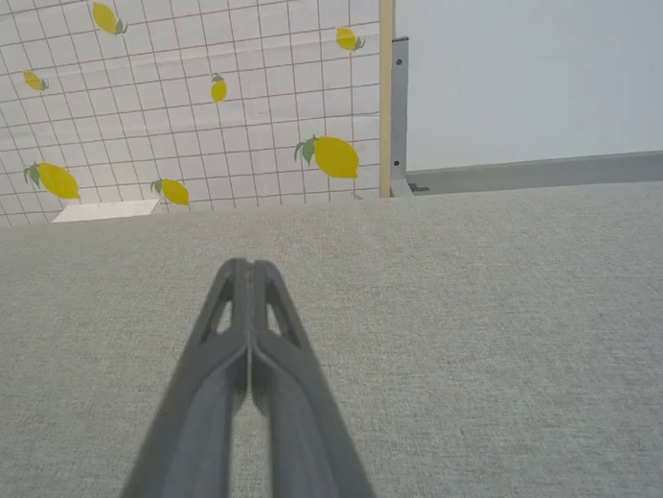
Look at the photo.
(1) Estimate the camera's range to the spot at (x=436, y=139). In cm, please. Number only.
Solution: 108.0
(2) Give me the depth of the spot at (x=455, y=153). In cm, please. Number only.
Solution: 109.9
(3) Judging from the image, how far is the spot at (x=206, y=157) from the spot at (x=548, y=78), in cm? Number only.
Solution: 69.2
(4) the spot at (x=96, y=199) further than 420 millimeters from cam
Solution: yep
